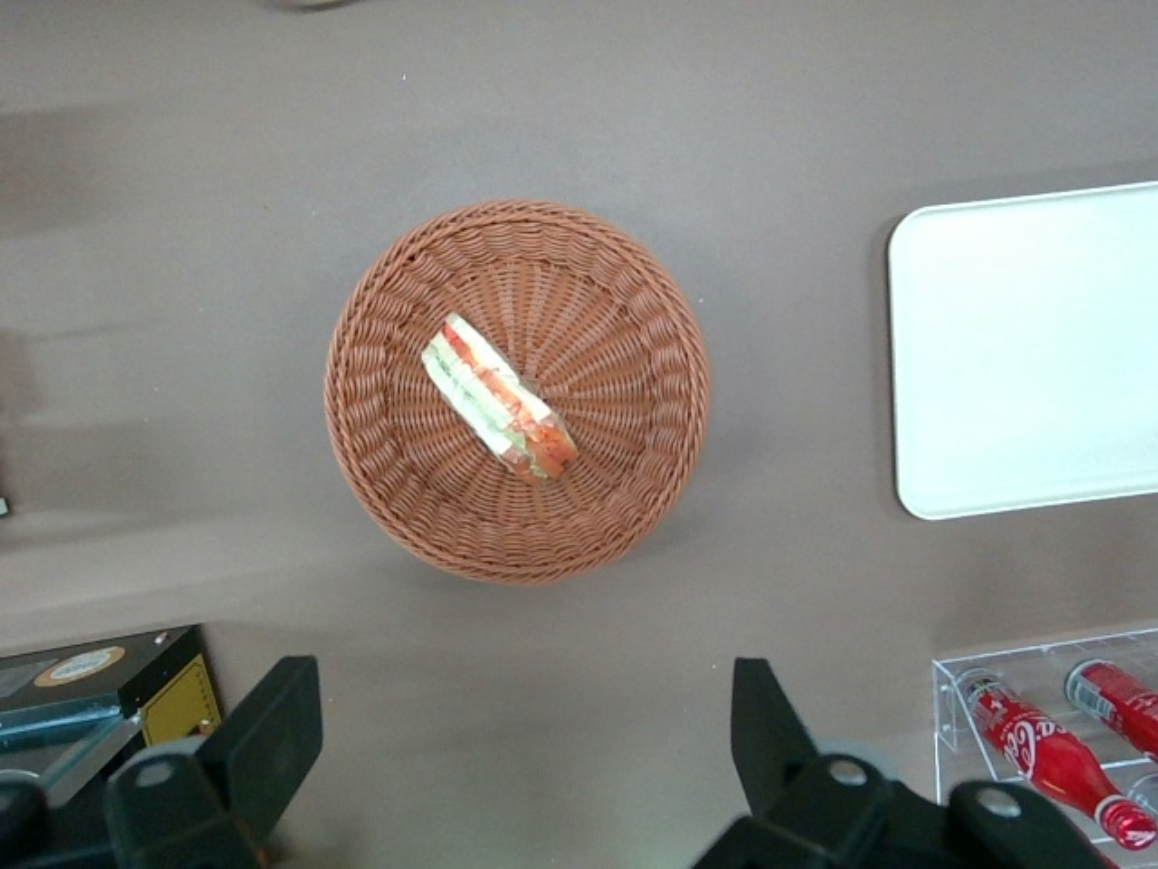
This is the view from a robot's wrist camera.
1. The basket at column 379, row 451 less wide than 20 cm?
(A) Yes
(B) No
(B)
2. Depth estimate for the tray at column 1030, row 343, please.
(A) 37 cm
(B) 60 cm
(B)
3. Check whether the width of the sandwich at column 500, row 397 is under 2 cm.
(A) No
(B) Yes
(A)
4. Distance of the sandwich at column 500, row 397 from the lens?
(A) 79 cm
(B) 48 cm
(B)
